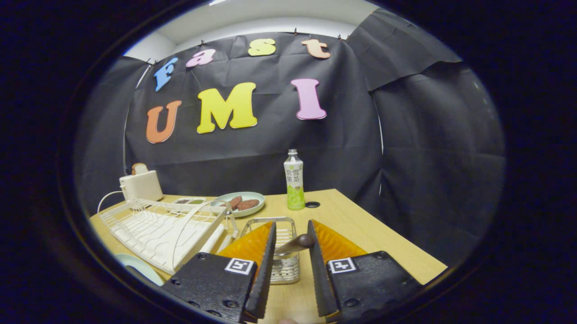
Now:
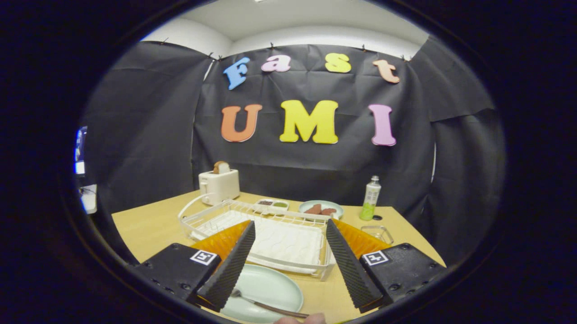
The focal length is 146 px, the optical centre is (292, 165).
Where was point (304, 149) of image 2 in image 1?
[223, 138]
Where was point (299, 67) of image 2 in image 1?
[222, 57]
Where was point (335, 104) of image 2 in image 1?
[253, 85]
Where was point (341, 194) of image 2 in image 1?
[270, 182]
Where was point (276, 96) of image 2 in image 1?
[194, 89]
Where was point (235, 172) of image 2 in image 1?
[152, 172]
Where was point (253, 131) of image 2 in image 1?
[173, 128]
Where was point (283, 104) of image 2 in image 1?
[200, 95]
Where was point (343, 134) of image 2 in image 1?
[263, 115]
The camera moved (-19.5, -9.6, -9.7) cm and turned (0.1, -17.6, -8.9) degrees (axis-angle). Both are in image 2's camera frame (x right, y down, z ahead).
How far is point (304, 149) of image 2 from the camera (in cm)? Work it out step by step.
Match in image 1: (223, 138)
Lens distortion: too large to triangulate
Depth ≈ 85.5 cm
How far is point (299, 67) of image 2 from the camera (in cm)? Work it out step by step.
Match in image 1: (222, 57)
Lens distortion: too large to triangulate
Depth ≈ 79.6 cm
